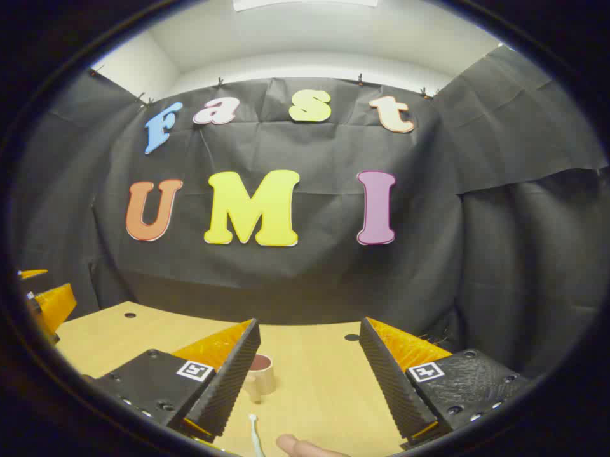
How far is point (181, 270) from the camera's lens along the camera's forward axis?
0.67 metres

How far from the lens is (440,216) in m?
0.72

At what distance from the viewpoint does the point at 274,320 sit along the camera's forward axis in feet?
2.35

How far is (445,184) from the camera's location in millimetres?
720

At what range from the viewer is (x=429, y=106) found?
76.3 centimetres

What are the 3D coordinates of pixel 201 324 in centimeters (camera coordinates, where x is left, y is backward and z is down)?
(39.4, -61.5, 40.4)

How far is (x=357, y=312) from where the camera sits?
2.430ft

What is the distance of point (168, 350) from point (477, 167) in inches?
51.34

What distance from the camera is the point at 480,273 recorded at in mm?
547

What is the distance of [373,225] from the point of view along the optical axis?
0.72 metres

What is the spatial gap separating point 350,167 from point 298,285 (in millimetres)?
561

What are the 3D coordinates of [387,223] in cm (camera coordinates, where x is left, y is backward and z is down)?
(-31.0, -72.0, -2.4)

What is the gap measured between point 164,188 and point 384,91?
1.23m

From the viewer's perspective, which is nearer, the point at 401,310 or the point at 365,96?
the point at 401,310

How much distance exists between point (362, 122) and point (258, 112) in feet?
1.64

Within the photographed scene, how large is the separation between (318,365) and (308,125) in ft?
3.35

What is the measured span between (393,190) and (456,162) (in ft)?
1.24

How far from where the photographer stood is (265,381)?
27.1 cm

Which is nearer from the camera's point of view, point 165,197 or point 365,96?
point 165,197

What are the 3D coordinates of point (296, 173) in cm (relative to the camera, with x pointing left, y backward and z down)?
(3.5, -76.6, -24.2)

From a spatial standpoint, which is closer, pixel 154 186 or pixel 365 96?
pixel 154 186
